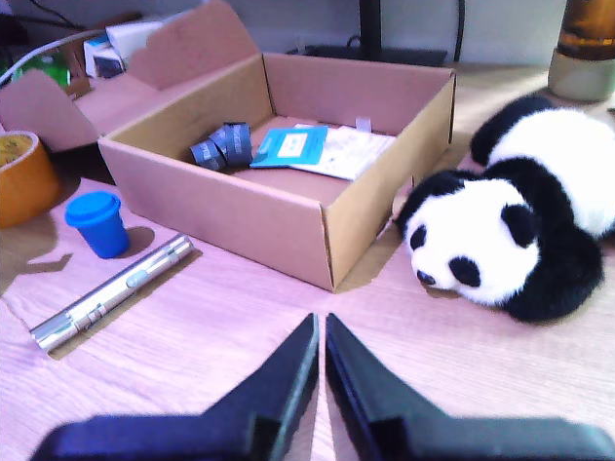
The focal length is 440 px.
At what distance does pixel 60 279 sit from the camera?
12.73 inches

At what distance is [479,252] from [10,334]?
291 mm

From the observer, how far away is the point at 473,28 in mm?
542

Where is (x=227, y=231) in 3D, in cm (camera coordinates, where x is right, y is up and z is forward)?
(-5.5, -0.1, 30.5)

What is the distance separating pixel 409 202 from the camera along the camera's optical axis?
29.8 centimetres

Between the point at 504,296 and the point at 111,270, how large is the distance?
262 millimetres

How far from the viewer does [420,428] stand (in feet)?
0.181

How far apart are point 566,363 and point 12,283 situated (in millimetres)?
362

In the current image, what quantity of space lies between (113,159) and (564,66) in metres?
0.423

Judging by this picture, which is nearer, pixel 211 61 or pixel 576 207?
pixel 576 207

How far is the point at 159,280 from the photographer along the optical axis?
0.309 metres

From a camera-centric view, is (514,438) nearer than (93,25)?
Yes

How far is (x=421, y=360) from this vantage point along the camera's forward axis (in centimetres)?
23.6

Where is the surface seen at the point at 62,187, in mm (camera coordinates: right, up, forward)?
(-230, 40, 423)

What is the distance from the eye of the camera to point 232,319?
27.4 cm

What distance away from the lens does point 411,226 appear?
28.1 cm

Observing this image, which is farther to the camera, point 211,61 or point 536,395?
point 211,61

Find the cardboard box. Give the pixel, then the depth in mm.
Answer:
[240, 208], 278 mm
